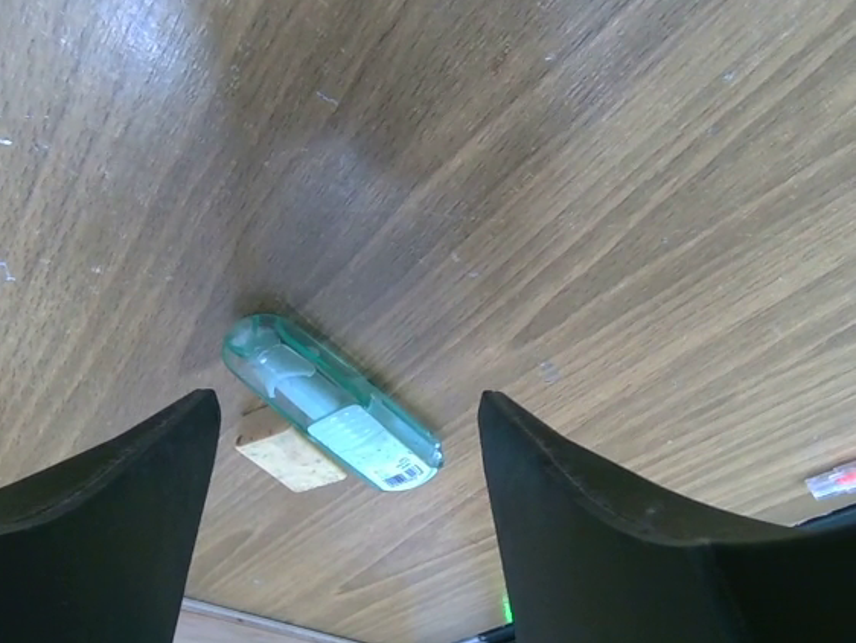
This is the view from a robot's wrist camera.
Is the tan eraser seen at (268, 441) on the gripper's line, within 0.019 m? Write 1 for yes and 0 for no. 0
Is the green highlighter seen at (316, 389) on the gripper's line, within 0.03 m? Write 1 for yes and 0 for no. 1
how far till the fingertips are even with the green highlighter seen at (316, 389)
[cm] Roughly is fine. I'd say 1 cm.
